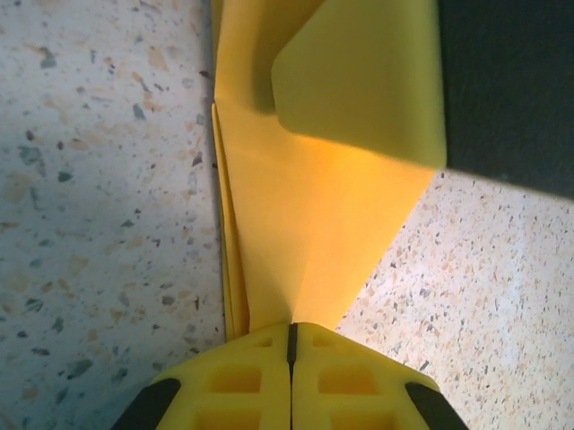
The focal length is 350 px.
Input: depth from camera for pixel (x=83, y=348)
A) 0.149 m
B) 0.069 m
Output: B
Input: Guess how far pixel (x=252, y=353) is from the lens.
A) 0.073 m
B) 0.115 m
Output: A
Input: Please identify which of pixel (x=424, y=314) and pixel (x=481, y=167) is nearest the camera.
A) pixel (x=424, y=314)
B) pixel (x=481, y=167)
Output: B
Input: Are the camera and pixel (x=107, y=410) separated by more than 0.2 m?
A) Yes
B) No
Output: B
